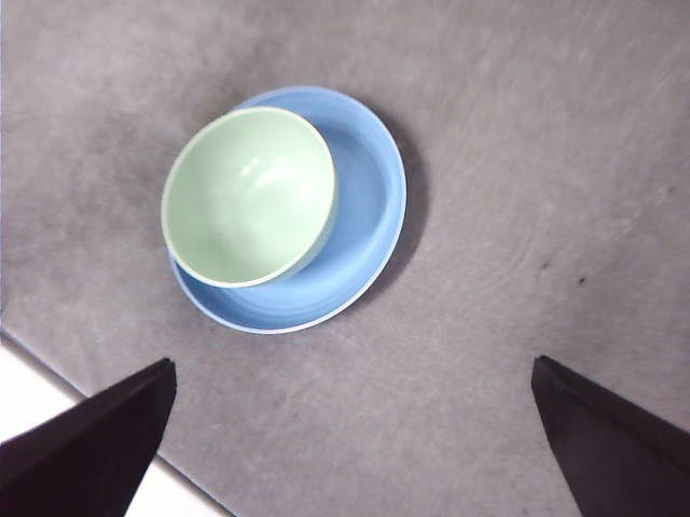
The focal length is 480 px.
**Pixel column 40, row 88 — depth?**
The depth is 0.539 metres.

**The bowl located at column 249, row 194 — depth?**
The depth is 0.408 metres.

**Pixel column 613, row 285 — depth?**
The depth is 0.318 metres.

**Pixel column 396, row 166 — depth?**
The depth is 0.370 metres.

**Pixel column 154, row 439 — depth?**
The depth is 0.112 metres.

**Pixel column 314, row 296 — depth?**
The depth is 0.373 metres.

